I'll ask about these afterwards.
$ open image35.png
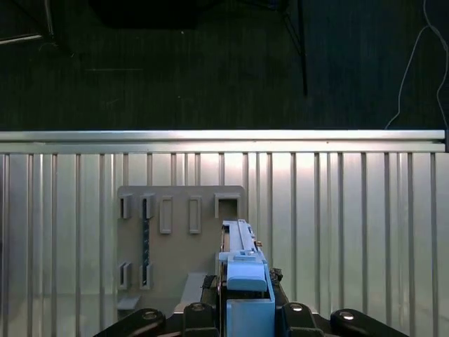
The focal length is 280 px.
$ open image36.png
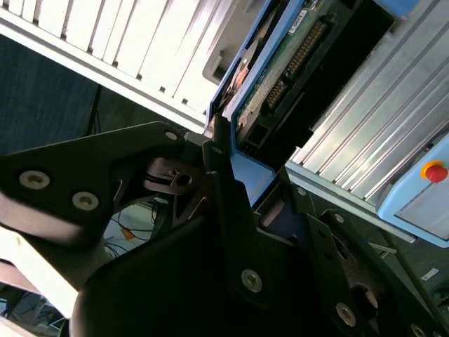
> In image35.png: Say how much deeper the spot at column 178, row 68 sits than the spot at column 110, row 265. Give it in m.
0.827 m
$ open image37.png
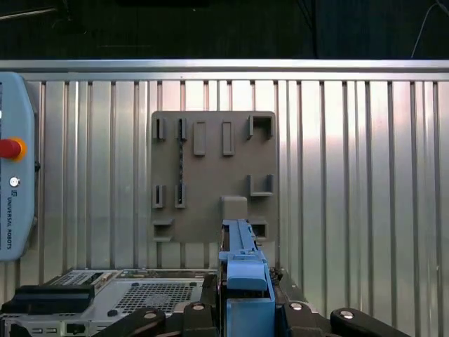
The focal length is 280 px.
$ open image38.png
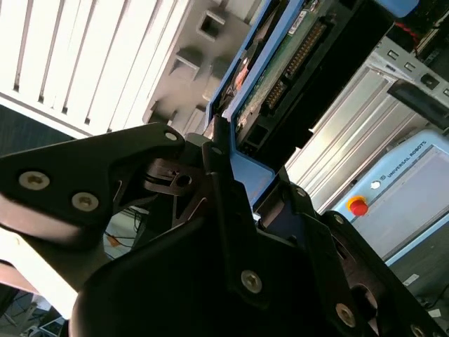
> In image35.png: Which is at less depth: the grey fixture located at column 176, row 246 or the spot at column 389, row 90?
the grey fixture located at column 176, row 246
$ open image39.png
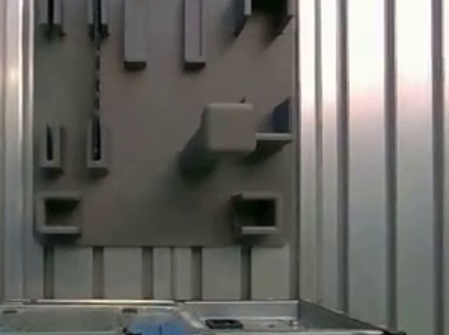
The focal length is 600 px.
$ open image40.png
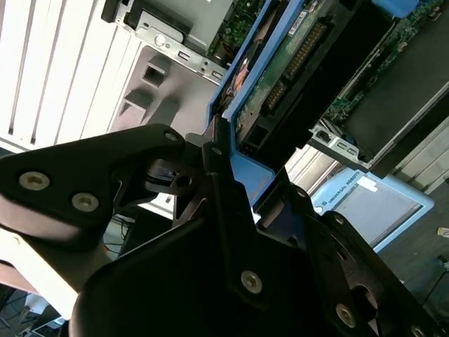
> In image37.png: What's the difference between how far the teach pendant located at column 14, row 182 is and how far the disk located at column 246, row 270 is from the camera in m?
0.293 m
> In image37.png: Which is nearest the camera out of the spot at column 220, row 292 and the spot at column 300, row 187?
the spot at column 220, row 292
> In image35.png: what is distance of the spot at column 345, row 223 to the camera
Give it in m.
0.463 m
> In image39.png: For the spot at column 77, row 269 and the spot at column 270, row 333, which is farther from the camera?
the spot at column 77, row 269
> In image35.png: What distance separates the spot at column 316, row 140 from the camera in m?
0.466 m
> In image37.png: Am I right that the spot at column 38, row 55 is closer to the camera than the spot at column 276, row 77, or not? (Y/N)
N
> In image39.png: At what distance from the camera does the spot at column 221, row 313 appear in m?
0.463 m
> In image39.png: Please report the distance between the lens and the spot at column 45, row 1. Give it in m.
0.451 m
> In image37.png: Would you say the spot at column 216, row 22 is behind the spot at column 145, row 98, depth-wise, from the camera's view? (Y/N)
Y
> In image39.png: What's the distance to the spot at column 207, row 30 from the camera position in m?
0.491 m
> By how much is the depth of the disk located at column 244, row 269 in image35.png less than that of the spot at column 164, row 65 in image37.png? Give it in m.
0.339 m
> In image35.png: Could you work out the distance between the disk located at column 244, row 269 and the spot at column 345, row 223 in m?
0.387 m
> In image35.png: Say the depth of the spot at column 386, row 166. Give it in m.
0.467 m
